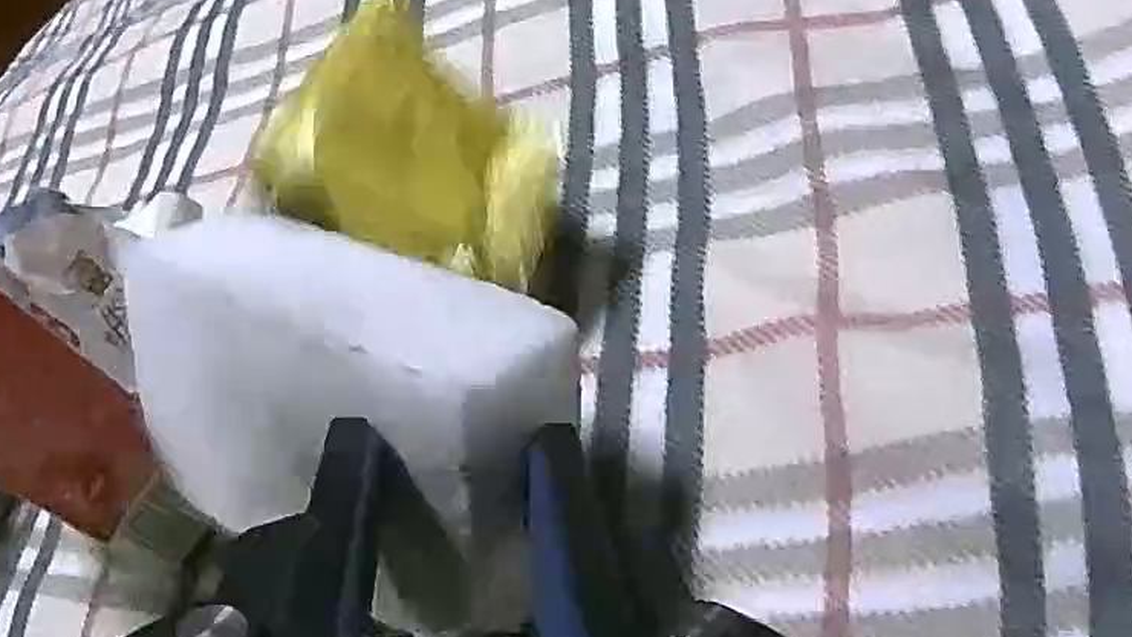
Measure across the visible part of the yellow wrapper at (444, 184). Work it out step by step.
Physical span ~ 5.4 cm
Endpoints: (307, 72), (538, 260)
Span in pixels = sqrt((538 - 307)**2 + (260 - 72)**2) = 298 px
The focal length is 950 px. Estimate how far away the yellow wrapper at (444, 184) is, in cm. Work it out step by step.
Depth = focal length * physical span / span in pixels = 950 * 5.4 / 298 = 17.2 cm
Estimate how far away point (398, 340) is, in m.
0.12
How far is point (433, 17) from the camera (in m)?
0.26
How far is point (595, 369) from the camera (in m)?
0.16
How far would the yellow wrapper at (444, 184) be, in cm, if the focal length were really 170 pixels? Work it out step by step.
Depth = focal length * physical span / span in pixels = 170 * 5.4 / 298 = 3.1 cm
